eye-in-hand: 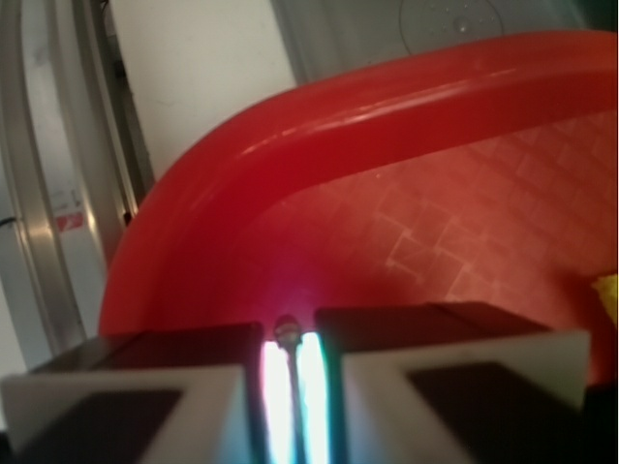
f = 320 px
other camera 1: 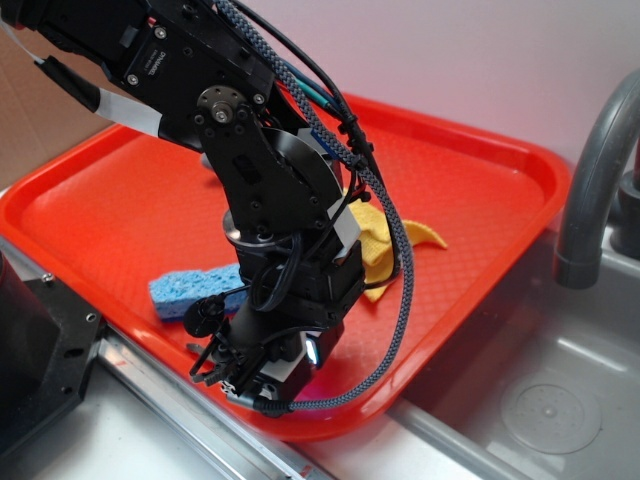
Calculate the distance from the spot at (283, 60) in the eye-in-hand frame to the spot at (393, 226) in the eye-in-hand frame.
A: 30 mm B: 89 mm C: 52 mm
C

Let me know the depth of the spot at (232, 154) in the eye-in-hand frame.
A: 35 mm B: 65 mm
B

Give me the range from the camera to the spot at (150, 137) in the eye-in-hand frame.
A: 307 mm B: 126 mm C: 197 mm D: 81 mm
D

